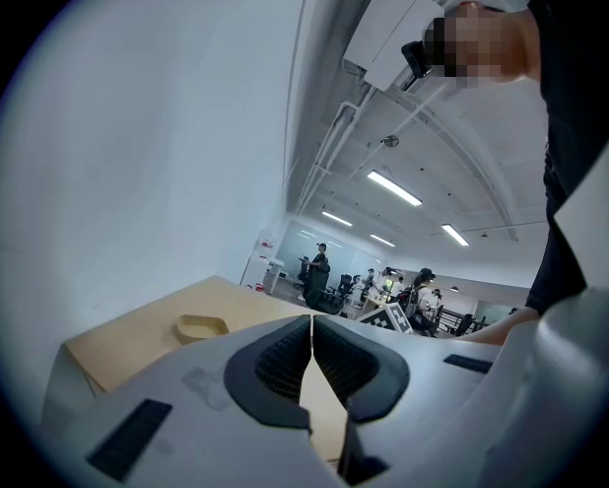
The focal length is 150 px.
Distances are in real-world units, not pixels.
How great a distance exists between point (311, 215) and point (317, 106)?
3208 millimetres

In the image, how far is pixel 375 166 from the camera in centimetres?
276.8

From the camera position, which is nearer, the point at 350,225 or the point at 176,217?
the point at 176,217

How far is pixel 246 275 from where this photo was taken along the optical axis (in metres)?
2.052

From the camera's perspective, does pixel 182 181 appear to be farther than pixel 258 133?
No

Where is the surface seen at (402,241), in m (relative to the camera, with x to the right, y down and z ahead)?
(3.384, -0.101, 4.583)

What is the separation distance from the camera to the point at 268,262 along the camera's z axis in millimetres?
2142

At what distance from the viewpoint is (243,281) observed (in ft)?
6.710

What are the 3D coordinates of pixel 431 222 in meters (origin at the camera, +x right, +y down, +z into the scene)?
(3.729, -0.640, 3.568)

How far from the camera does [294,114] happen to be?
1116 mm

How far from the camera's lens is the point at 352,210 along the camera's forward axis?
183.70 inches

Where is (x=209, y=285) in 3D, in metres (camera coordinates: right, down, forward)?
(-0.574, 0.250, 0.797)

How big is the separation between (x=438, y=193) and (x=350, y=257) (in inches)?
120.37

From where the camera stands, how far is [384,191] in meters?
3.435

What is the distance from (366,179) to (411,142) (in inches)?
60.90

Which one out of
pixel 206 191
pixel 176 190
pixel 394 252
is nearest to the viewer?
pixel 176 190

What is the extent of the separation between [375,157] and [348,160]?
0.629m

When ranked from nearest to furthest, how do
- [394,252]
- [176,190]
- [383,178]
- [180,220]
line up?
1. [176,190]
2. [180,220]
3. [383,178]
4. [394,252]

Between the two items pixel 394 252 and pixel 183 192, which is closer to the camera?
pixel 183 192

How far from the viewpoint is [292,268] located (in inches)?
183.97

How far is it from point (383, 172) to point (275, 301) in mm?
3298

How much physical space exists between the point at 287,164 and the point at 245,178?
1.198 meters

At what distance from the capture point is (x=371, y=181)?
3334mm
